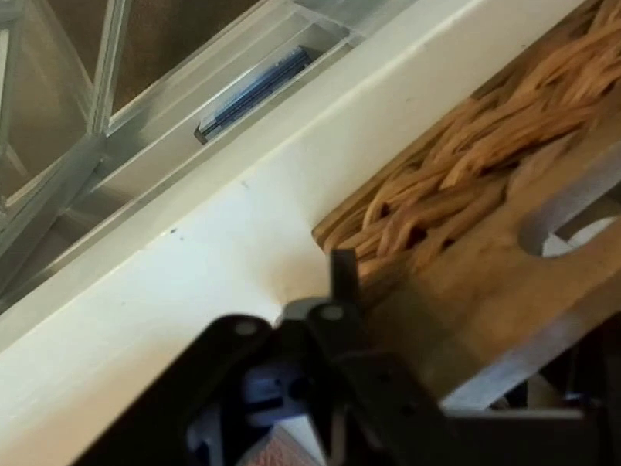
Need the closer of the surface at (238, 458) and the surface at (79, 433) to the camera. surface at (238, 458)
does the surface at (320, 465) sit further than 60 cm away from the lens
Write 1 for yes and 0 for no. 0
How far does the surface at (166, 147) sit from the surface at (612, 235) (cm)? 82.5
